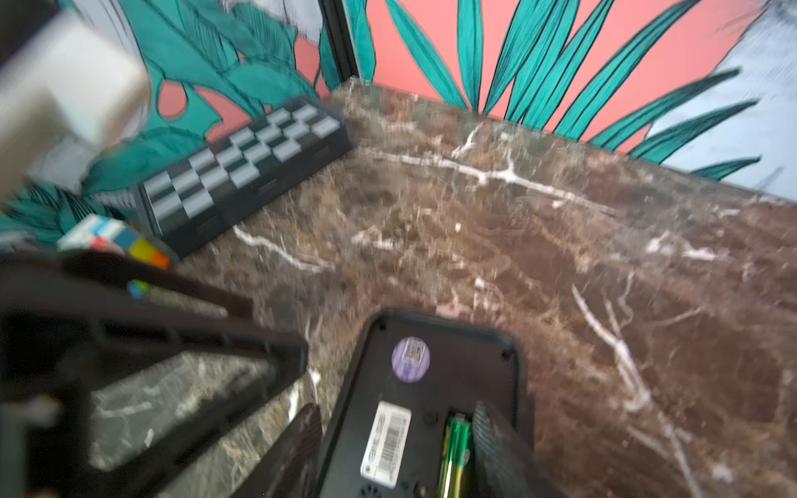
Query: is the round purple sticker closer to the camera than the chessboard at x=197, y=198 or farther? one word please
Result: closer
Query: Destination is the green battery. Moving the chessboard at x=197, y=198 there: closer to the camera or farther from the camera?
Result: closer
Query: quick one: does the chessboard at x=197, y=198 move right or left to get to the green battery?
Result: right
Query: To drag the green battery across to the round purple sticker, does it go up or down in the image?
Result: up
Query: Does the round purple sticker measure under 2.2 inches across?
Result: yes
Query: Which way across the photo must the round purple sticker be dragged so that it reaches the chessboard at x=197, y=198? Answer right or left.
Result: left
